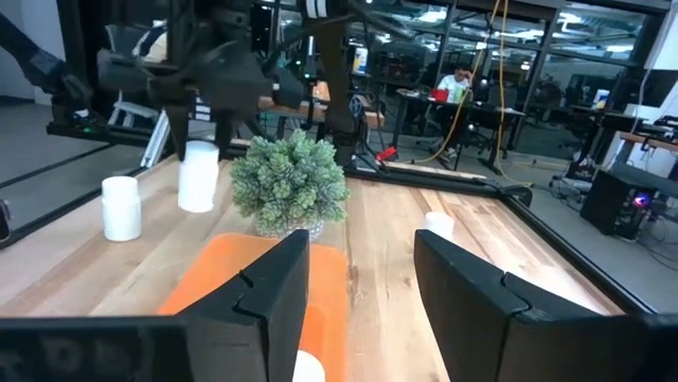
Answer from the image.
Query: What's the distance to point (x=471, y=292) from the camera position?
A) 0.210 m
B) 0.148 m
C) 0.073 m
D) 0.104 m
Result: C
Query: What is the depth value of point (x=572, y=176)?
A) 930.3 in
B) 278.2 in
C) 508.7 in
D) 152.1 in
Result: D
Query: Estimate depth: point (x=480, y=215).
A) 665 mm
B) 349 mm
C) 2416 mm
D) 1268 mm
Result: A
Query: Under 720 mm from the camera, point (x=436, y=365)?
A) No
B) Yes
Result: B
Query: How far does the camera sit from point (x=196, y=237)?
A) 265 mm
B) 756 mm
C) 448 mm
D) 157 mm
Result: C
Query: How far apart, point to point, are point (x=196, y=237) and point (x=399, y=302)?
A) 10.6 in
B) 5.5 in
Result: A
